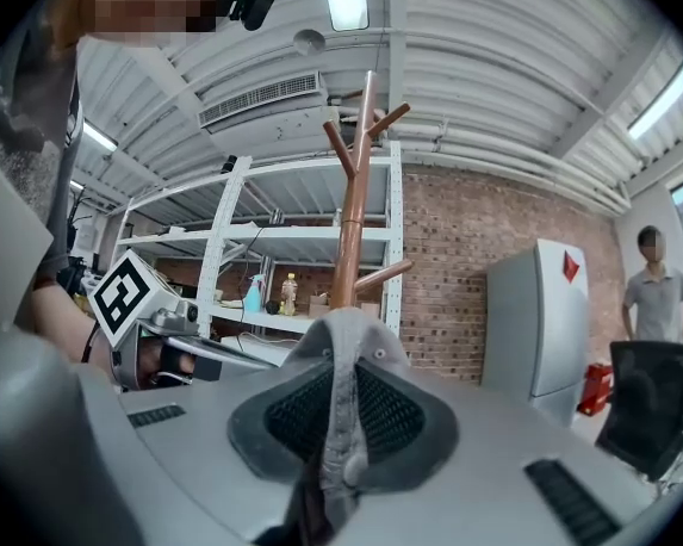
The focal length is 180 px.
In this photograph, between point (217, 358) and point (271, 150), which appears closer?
point (217, 358)

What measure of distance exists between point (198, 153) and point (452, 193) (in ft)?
10.862

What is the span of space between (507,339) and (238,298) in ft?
6.966

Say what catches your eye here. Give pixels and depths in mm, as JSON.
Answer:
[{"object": "cap", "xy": [347, 371], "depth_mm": 96}]

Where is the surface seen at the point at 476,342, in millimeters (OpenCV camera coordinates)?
(1034, 544, 1138)

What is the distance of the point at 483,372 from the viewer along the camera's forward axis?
3.325 feet

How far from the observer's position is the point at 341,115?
123.7 centimetres

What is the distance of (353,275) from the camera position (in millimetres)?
235

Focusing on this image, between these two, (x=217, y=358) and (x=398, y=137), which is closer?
(x=217, y=358)

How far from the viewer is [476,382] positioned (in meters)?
1.068

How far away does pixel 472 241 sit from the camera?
4.278 ft

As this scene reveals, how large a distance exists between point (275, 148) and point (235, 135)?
0.432m

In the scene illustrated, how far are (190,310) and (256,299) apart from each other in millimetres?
757

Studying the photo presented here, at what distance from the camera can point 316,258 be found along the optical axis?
1.334m

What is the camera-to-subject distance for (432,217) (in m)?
1.407

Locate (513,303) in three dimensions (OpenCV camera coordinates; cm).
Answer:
(105.5, 19.1, 84.1)

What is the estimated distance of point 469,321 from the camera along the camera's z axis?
1.185m

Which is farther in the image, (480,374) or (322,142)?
(322,142)
